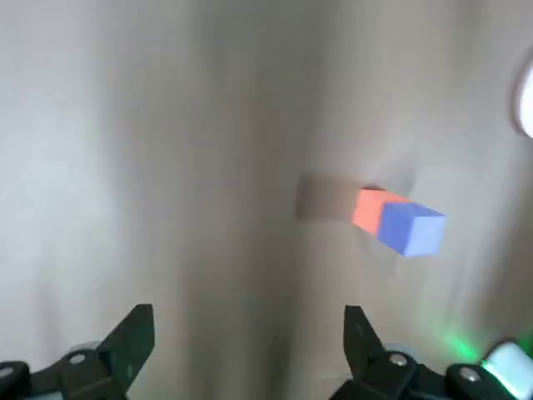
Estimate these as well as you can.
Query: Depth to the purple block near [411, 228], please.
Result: 0.434 m
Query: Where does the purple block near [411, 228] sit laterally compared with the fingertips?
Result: 0.198 m right
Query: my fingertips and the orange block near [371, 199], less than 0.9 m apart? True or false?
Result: True
